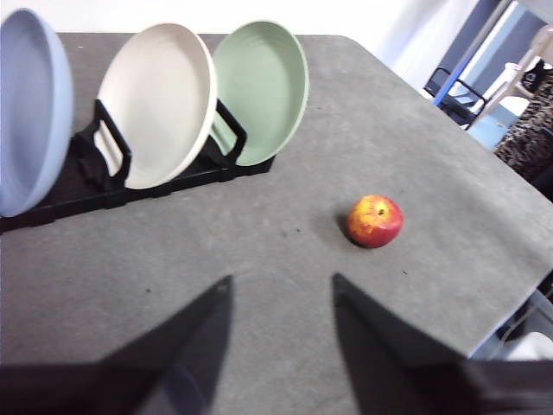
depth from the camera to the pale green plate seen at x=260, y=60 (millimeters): 567
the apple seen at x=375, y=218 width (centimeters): 8
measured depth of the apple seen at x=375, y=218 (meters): 0.54
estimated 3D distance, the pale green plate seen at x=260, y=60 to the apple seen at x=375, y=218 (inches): 11
